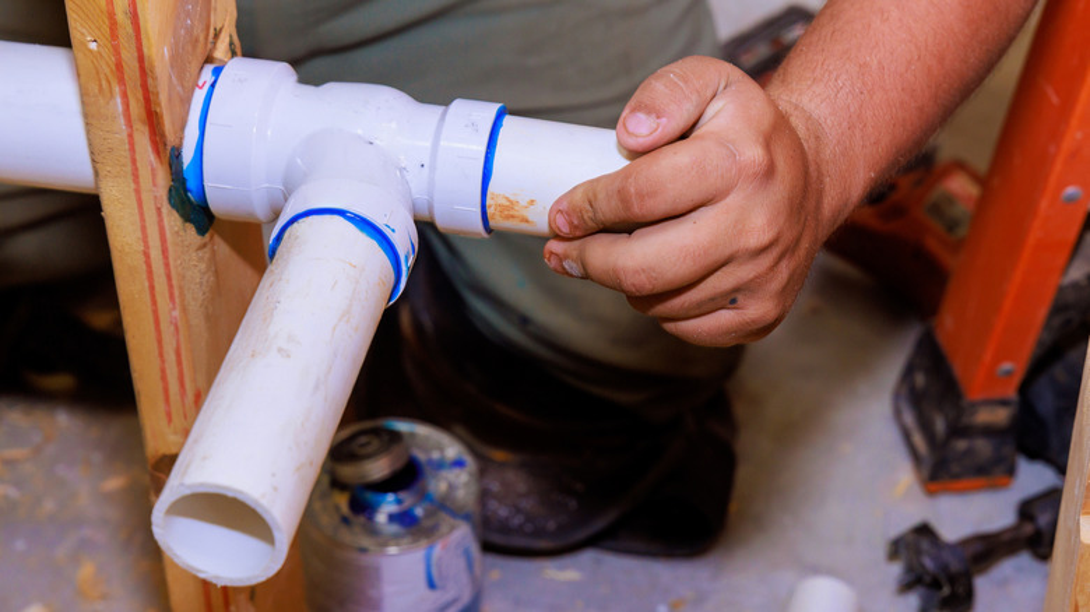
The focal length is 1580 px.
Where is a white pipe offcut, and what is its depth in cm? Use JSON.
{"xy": [282, 386], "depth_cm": 48.9}
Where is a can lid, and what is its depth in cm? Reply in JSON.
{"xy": [368, 454], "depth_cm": 83.0}
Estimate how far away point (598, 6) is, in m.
0.843
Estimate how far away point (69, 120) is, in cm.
56.2
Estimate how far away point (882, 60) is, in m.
0.686
